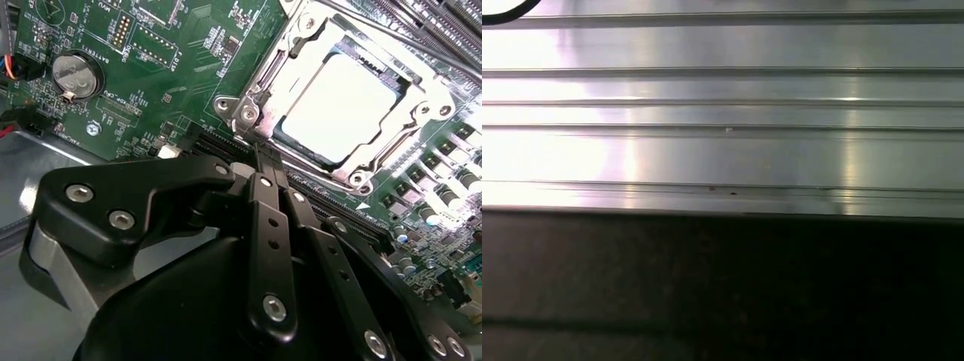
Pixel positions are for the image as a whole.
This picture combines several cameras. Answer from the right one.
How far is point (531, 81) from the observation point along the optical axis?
8.36 inches

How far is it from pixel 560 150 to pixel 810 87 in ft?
0.596

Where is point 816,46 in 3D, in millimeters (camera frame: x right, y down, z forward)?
(62, -93, 199)

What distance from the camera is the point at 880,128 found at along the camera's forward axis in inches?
7.75

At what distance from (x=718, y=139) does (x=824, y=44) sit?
95 millimetres

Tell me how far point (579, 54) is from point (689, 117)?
0.091m

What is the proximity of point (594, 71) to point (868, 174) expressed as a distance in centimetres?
20.1

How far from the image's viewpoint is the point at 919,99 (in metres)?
0.197

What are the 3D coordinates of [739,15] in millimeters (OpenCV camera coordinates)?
(11, -115, 200)

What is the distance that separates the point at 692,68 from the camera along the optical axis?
20.5cm

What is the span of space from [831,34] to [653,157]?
0.147 metres

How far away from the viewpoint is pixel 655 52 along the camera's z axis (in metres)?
0.206

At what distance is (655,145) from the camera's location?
21.0 centimetres

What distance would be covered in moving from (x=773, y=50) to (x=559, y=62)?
0.151 metres

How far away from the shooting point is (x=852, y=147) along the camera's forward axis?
198 millimetres

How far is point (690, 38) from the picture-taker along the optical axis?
0.204 meters

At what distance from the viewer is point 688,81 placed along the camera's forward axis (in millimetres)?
206

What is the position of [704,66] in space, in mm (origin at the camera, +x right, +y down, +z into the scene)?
(-13, -81, 204)
